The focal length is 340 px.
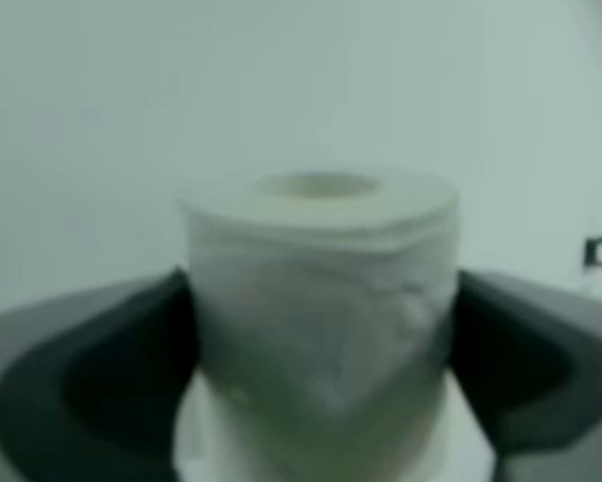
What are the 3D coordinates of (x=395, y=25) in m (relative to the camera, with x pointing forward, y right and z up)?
(0.409, 0.140, 0.303)

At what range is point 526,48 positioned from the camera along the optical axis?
600 mm

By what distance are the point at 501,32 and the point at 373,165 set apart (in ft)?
1.537

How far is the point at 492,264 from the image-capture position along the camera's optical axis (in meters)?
0.613

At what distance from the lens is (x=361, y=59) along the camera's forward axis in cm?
39.2

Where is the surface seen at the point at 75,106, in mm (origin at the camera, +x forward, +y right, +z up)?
(261, -207, 105)

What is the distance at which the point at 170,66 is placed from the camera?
289mm

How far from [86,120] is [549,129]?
91.4cm

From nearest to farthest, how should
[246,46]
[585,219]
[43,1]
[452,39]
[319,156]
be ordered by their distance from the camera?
[43,1], [246,46], [319,156], [452,39], [585,219]

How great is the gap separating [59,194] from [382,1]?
46.7 centimetres

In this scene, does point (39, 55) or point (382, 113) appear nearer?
point (39, 55)

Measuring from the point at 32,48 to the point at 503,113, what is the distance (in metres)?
0.740

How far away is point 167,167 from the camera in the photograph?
315 millimetres

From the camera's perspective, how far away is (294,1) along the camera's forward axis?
33.0 centimetres

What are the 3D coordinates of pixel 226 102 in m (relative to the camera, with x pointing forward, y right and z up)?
(0.325, -0.079, 0.138)

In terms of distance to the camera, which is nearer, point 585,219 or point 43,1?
point 43,1

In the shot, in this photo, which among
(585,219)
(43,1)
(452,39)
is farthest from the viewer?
(585,219)

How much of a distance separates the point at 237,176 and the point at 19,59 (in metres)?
0.240

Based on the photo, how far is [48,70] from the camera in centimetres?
24.0

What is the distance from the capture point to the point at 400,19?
411 mm

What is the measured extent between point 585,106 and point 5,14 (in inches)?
52.78

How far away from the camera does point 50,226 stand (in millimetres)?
280

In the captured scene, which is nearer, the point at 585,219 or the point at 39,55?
the point at 39,55
